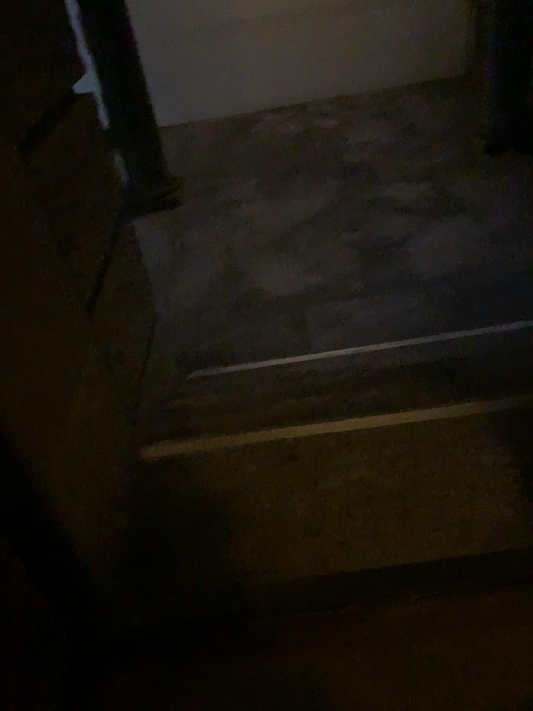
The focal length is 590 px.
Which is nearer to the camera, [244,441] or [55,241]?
[55,241]

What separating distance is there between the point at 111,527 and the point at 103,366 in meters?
0.50

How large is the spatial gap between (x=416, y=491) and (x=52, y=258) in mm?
1198

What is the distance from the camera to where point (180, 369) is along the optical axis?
341 cm

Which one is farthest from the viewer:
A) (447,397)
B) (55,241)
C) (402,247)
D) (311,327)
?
(402,247)

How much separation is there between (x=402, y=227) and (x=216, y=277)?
1.57 meters

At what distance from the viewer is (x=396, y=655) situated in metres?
1.37

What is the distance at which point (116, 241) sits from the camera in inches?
93.5

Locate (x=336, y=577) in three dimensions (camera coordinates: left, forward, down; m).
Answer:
(-0.18, 1.50, 0.58)

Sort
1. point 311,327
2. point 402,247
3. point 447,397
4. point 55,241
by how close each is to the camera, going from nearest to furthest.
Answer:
point 55,241, point 447,397, point 311,327, point 402,247

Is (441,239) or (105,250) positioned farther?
(441,239)

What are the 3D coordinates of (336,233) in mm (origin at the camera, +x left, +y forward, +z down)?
(-588, 4914, -952)

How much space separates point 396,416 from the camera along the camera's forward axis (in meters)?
1.97

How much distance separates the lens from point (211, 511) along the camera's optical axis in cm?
175

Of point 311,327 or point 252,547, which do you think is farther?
point 311,327

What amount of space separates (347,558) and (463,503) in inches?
14.5

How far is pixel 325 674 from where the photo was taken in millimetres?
1353

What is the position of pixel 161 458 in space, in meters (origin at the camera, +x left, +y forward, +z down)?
(0.35, 1.98, 0.37)

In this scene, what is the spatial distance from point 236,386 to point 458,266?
2.13 m

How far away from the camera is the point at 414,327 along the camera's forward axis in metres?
3.62

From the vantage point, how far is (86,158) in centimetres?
208

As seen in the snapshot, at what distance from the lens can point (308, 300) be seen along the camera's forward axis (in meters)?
4.12

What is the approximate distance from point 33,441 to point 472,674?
3.57 feet
